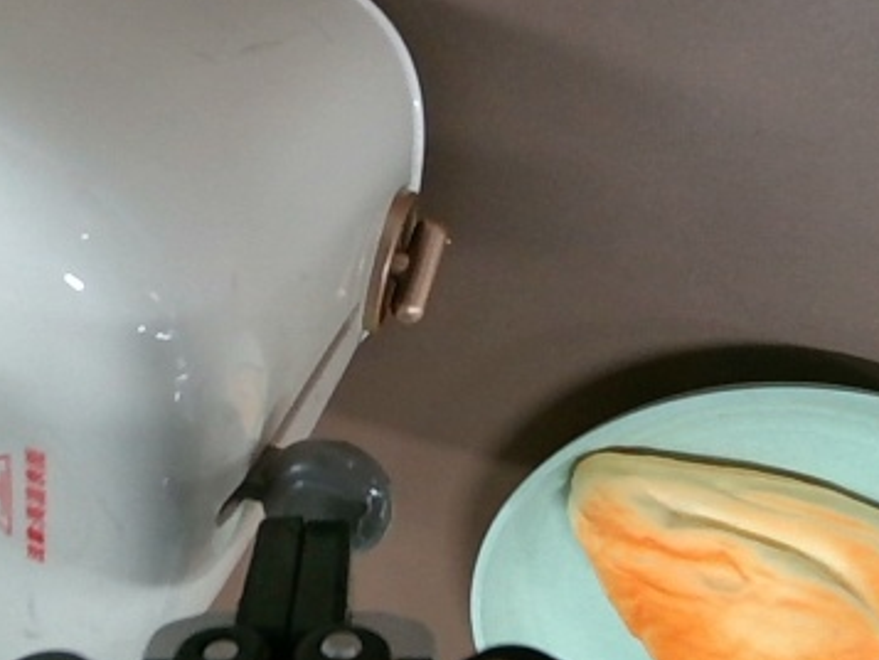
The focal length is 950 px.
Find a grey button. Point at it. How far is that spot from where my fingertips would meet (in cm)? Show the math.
Where the fingertips would meet: pixel (313, 552), depth ~ 15.5 cm
Grey button: pixel (321, 491), depth ~ 16.2 cm
Ahead = object depth - fingertip depth = 16.2 - 15.5 = 0.7 cm
Right of the fingertips ~ 0.1 cm
Down from the fingertips ~ -0.8 cm
Total distance = sqrt(ahead**2 + right**2 + down**2) = sqrt(0.7**2 + 0.1**2 + (-0.8)**2) = 1.1 cm
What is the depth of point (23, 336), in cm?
14.1
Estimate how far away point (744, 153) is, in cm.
26.4
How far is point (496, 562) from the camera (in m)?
0.322
